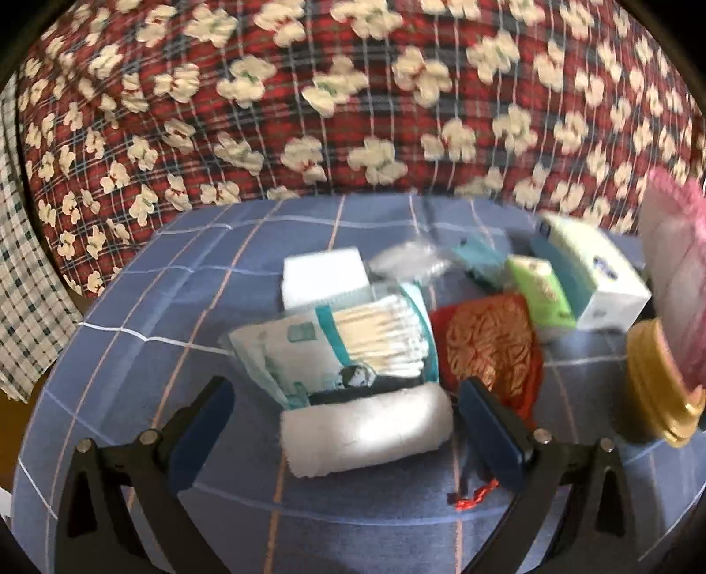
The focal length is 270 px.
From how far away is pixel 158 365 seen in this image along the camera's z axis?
163mm

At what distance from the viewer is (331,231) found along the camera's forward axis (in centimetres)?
28.5

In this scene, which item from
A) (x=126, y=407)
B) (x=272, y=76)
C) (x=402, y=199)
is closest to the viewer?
(x=126, y=407)

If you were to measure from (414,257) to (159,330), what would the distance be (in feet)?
0.72

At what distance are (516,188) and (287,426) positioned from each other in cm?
42.6

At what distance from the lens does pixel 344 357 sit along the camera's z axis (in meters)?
0.13

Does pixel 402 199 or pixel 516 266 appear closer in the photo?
pixel 516 266

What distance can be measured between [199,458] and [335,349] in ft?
0.27

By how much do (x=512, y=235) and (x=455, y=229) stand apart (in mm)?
79

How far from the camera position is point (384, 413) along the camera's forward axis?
0.11 m

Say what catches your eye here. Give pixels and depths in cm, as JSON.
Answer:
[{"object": "white roll", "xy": [366, 431], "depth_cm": 10.7}, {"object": "green packet", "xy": [540, 291], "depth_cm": 16.3}, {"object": "swab pack", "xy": [339, 348], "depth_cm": 13.2}, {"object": "table", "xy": [146, 335], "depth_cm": 18.3}, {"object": "red pouch", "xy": [485, 348], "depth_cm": 12.7}]

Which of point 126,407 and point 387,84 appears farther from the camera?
point 387,84

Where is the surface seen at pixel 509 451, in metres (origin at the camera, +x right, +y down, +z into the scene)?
(0.050, 0.046, 0.062)

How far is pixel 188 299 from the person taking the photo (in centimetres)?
21.5

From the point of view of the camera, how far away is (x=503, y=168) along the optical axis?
0.995 ft

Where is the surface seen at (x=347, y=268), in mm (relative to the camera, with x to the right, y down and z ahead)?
(2, -23, 186)

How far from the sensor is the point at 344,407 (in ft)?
0.37

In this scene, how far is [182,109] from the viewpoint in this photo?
0.806 ft
